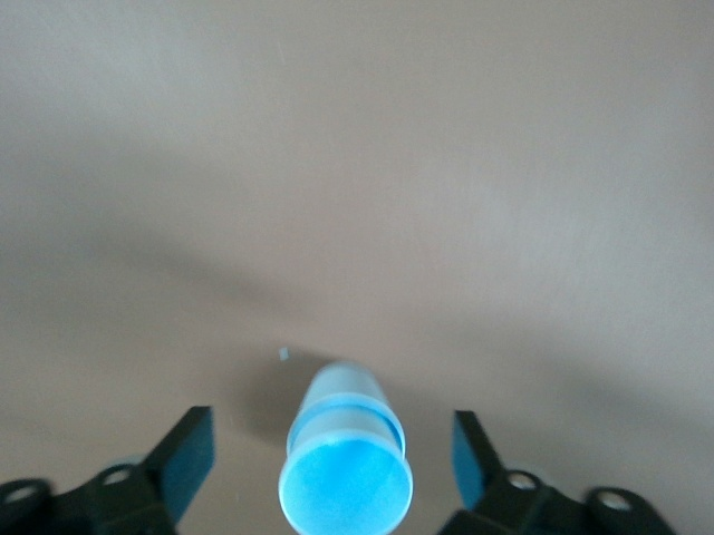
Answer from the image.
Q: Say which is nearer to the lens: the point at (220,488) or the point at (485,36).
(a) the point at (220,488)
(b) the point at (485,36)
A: b
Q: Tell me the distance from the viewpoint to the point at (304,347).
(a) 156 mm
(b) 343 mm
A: b
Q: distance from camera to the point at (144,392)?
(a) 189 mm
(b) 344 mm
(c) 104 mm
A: b
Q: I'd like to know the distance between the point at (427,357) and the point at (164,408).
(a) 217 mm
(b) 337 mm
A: a
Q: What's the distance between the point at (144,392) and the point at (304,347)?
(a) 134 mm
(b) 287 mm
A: a
